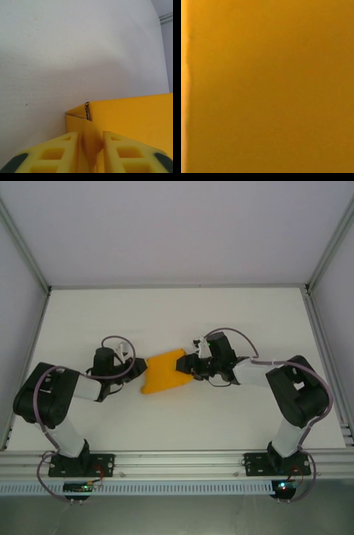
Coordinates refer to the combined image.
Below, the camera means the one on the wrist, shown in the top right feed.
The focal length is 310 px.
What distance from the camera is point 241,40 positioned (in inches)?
1.92

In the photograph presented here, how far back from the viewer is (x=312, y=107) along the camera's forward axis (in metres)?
0.052

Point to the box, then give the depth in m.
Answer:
(306, 107), 0.052 m

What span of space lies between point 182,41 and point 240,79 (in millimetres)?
11

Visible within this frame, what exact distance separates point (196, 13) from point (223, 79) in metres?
0.011

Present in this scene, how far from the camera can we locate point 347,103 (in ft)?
0.173

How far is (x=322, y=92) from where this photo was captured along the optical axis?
5.2 centimetres

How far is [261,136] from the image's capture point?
0.053 metres

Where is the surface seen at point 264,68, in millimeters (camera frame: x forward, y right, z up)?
(50, 0, 3)

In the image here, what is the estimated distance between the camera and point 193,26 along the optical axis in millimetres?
48

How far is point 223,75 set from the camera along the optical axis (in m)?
0.050

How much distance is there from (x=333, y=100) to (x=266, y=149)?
14 millimetres

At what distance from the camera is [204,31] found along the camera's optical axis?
0.159ft

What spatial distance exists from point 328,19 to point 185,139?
0.031 metres

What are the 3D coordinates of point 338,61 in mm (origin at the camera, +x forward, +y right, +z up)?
(50, 12, 4)
